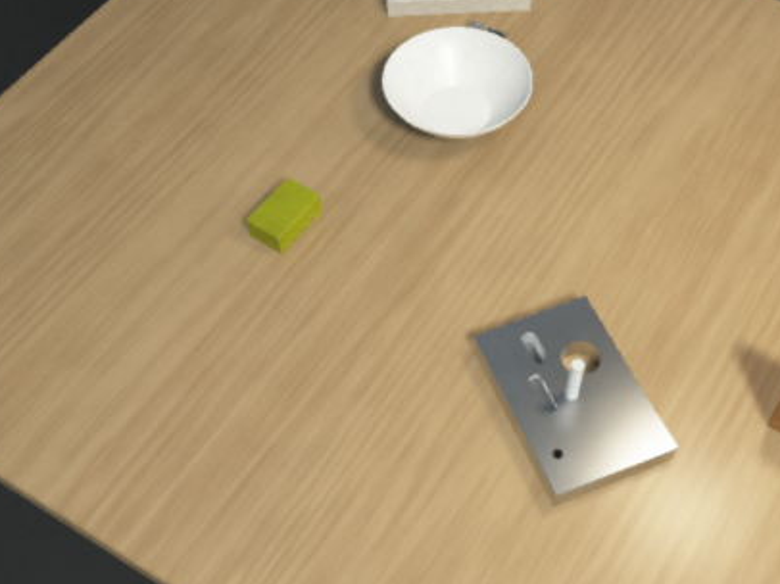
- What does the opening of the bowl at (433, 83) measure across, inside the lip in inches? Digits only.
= 5
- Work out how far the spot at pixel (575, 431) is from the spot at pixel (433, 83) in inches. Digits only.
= 14
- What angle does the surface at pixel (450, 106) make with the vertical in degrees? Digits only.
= 90
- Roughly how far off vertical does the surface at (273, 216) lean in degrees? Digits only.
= 90
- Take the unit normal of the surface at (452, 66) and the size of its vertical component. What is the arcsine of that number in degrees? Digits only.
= 46
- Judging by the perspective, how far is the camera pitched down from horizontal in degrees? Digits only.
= 55
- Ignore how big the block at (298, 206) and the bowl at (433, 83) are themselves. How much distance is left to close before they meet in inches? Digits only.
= 4
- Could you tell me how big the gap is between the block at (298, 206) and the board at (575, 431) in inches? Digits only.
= 7
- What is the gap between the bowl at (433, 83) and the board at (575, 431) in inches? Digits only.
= 7
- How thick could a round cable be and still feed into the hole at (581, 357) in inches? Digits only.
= 1
